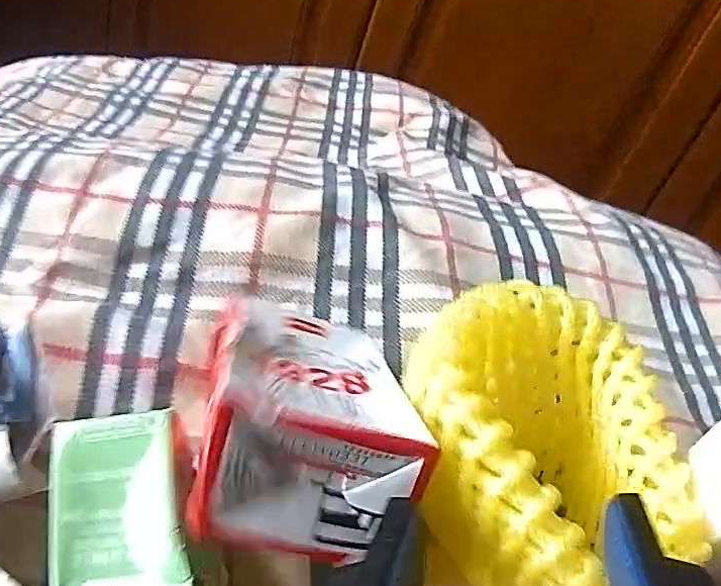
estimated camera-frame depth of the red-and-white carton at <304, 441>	12 centimeters
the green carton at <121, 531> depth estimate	12 centimeters
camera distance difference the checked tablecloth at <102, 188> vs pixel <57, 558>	13 centimeters
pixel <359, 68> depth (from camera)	83 centimeters
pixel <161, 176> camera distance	26 centimeters
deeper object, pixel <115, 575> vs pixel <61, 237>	pixel <61, 237>
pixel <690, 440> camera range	22 centimeters
